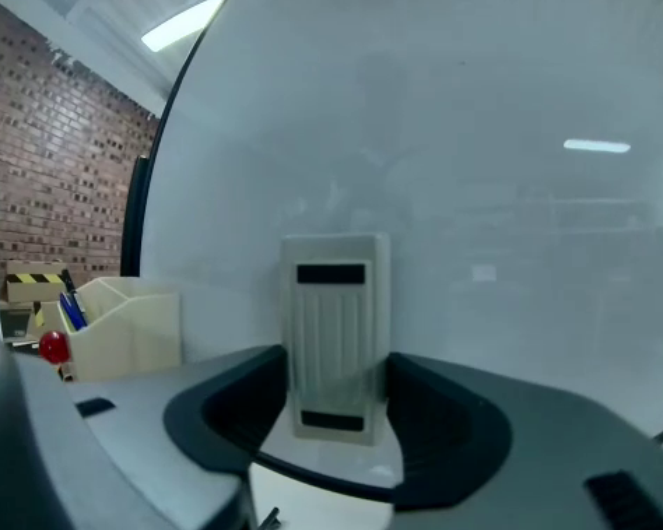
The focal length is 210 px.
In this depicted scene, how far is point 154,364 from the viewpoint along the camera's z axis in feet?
0.45

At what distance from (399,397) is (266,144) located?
178 mm

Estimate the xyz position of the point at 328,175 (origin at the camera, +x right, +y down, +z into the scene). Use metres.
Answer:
(-0.002, -0.056, 0.124)

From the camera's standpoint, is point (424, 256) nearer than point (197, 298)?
Yes

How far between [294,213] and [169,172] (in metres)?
0.18

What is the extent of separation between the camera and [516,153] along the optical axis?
8.4 cm

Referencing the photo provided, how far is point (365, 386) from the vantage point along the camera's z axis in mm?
88

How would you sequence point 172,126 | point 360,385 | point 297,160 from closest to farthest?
point 360,385 < point 297,160 < point 172,126

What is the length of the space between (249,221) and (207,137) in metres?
0.12

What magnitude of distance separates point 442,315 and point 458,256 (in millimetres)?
31

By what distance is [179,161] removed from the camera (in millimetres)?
185

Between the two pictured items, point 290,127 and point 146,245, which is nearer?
point 290,127

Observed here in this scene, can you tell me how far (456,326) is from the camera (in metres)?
0.10

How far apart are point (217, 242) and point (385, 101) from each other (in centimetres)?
16.0

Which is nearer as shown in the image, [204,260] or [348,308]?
[348,308]

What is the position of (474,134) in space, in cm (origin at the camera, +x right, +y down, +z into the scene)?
(8.3, -7.3, 9.2)

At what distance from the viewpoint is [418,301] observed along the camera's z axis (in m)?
0.10

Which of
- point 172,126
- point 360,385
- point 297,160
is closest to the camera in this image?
point 360,385

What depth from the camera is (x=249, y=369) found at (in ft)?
0.23

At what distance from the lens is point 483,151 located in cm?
9.1

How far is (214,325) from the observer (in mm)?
155

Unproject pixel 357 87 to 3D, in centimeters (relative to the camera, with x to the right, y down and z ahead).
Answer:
(1.8, -12.3, 11.5)

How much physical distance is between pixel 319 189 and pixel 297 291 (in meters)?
0.07
